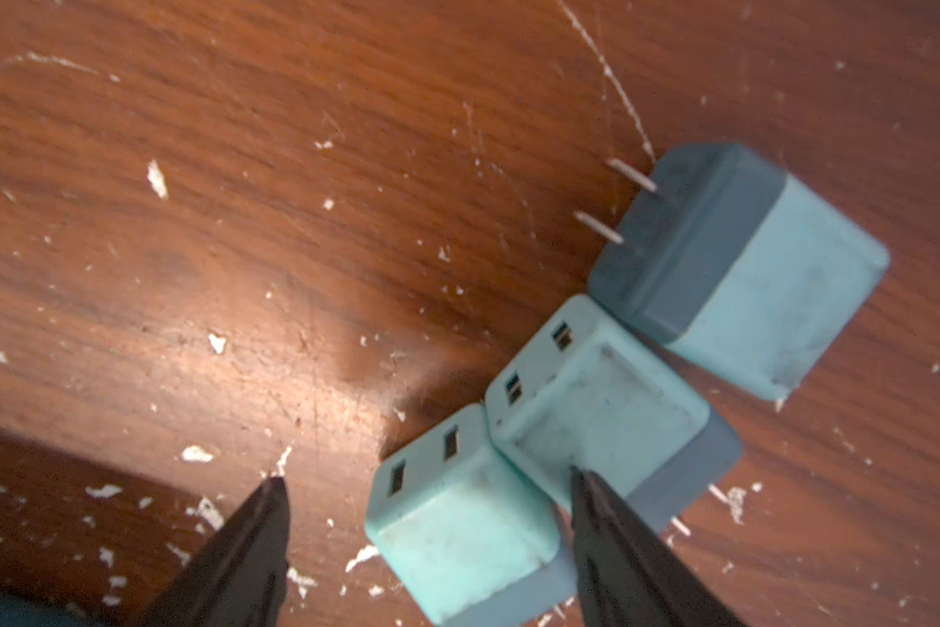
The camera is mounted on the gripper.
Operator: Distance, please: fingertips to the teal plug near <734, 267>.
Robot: 3.3 in
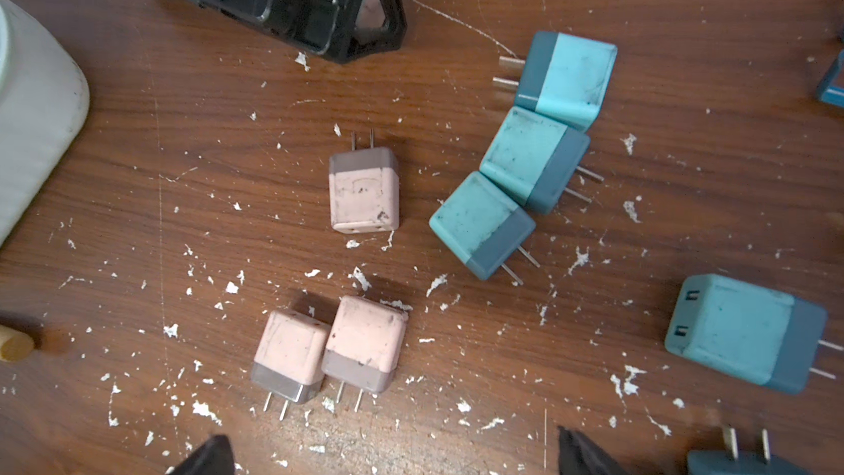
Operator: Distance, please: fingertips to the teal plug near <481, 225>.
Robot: 5.1 in
